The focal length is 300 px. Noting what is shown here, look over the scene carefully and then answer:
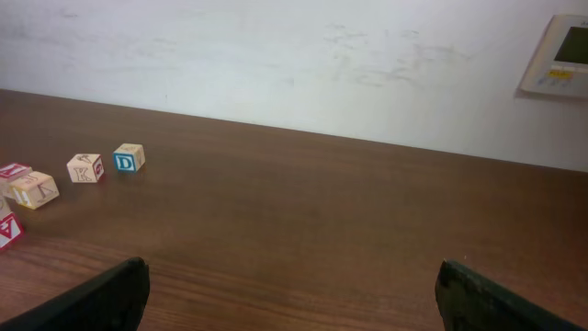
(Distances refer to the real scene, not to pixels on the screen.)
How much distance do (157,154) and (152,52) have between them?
0.243 metres

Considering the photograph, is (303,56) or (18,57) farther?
(18,57)

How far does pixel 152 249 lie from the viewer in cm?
31.6

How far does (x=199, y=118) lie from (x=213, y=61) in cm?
12.3

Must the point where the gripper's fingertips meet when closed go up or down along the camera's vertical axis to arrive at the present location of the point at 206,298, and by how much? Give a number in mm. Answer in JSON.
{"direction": "down", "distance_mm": 88}

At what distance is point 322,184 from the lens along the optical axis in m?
0.457

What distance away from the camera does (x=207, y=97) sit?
62.7 centimetres

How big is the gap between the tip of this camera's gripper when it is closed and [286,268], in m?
0.229

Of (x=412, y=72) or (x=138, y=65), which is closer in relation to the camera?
(x=412, y=72)

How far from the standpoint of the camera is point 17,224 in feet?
1.018

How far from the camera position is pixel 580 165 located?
590mm

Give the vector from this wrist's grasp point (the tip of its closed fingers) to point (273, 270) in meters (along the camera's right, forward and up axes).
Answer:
(-0.018, 0.211, -0.074)

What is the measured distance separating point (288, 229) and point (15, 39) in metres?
0.721

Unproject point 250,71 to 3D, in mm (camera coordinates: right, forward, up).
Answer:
(-81, 589, 185)

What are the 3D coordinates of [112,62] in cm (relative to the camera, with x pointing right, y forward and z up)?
(-37.4, 61.8, 21.5)

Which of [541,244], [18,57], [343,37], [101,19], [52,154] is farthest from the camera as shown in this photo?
[18,57]

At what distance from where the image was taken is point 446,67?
0.535 metres

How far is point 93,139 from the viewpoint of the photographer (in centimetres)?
51.3

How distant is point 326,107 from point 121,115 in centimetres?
42.2

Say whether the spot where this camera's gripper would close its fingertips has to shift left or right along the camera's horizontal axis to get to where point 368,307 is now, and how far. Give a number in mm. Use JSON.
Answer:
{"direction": "right", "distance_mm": 73}

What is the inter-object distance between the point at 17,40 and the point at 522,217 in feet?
3.260

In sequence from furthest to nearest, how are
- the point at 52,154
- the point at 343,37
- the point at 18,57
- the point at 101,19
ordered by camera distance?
the point at 18,57, the point at 101,19, the point at 343,37, the point at 52,154

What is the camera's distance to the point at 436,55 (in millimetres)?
527

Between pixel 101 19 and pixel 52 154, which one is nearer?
pixel 52 154

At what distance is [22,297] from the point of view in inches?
10.09

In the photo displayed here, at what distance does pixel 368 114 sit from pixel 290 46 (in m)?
0.202

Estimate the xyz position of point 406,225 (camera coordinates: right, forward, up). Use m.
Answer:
(0.151, 0.390, -0.080)
